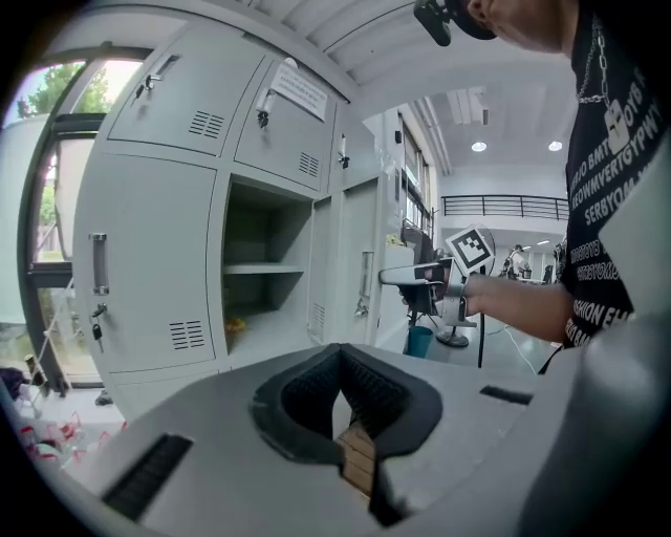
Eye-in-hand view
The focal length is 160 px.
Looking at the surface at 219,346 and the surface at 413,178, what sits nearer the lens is the surface at 219,346.
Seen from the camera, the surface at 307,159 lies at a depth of 42.1 centimetres.
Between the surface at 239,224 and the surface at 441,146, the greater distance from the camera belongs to the surface at 441,146.
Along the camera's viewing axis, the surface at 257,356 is 36.2 centimetres out.
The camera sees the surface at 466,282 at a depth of 20.8 centimetres.
